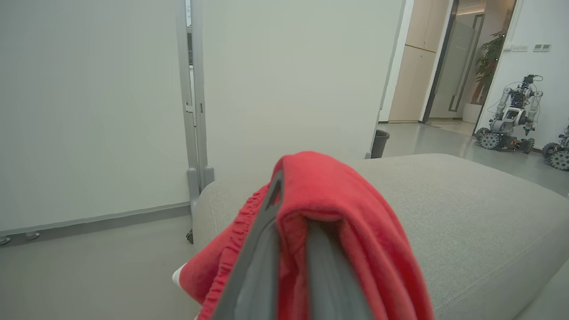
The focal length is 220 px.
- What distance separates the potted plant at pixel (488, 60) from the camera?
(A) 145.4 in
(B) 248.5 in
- (A) 145.4 in
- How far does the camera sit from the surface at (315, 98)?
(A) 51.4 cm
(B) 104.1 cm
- (B) 104.1 cm
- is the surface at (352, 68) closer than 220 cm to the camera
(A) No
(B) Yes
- (B) Yes
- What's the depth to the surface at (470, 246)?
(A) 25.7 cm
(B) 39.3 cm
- (B) 39.3 cm
